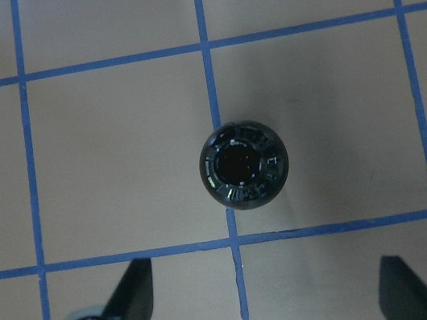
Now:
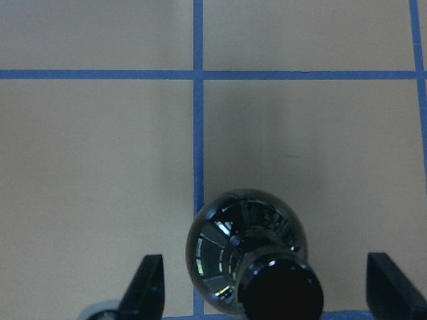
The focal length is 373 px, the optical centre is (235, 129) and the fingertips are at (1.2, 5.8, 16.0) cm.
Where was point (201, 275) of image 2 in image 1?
[214, 187]
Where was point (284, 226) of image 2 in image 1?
[268, 144]
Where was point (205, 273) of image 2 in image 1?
[216, 185]
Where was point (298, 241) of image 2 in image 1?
[279, 154]
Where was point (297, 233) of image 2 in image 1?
[279, 149]
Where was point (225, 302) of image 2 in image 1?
[235, 200]
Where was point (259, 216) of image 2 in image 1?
[248, 137]
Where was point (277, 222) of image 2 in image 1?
[263, 141]
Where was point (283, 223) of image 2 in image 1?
[268, 142]
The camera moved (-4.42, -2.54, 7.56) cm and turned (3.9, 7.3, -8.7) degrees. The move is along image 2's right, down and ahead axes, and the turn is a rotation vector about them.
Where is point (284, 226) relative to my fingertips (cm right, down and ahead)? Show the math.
Same point in image 1: (268, 144)
Lens distortion: small
Corrected for the turn = (268, 144) rotated by (-3.9, -7.3, 8.7) degrees = (216, 171)
Parallax in x = 216 - 284 = -68 px
Pixels from centre = 216 - 235 = -19 px
Depth = (focal length · move right - pixels from centre · move ahead) / parallax = (373 · (-4.42) - (-19) · 7.56) / (-68) = (-1648.66 - (-143.64)) / (-68) = -1505.02 / (-68) = 22.1 cm
Right of the camera = (x - centre x) · depth / focal length = (284 - 235) · 22.1 / 373 = 2.9 cm
Down from the camera = (y - centre y) · depth / focal length = (226 - 129) · 22.1 / 373 = 5.7 cm
Offset = (right, down, depth) - fingertips = (2.9, 5.7, 22.1) - (1.2, 5.8, 16.0) = (1.7, -0.1, 6.1) cm
If I closed now, would that point be between the fingertips? no
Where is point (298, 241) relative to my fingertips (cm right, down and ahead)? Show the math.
Same point in image 1: (279, 154)
Lens distortion: small
Corrected for the turn = (279, 154) rotated by (-3.9, -7.3, 8.7) degrees = (225, 182)
Parallax in x = 225 - 298 = -73 px
Pixels from centre = 225 - 235 = -10 px
Depth = (focal length · move right - pixels from centre · move ahead) / parallax = (373 · (-4.42) - (-10) · 7.56) / (-73) = (-1648.66 - (-75.6)) / (-73) = -1573.06 / (-73) = 21.5 cm
Right of the camera = (x - centre x) · depth / focal length = (298 - 235) · 21.5 / 373 = 3.6 cm
Down from the camera = (y - centre y) · depth / focal length = (241 - 129) · 21.5 / 373 = 6.5 cm
Offset = (right, down, depth) - fingertips = (3.6, 6.5, 21.5) - (1.2, 5.8, 16.0) = (2.4, 0.7, 5.5) cm
If I closed now, would that point be between the fingertips? no
